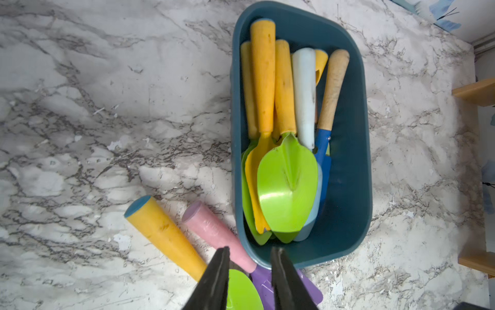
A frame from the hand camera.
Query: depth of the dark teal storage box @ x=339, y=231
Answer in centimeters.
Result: Roughly 21.2 cm
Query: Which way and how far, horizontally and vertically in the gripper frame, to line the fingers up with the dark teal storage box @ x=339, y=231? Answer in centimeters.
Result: 11.0 cm right, 8.3 cm down
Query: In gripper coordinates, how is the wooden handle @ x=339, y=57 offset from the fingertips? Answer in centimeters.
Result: 10.7 cm right, 9.5 cm up, 17.2 cm forward
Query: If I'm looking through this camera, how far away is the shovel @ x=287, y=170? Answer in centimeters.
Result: Roughly 17.9 cm
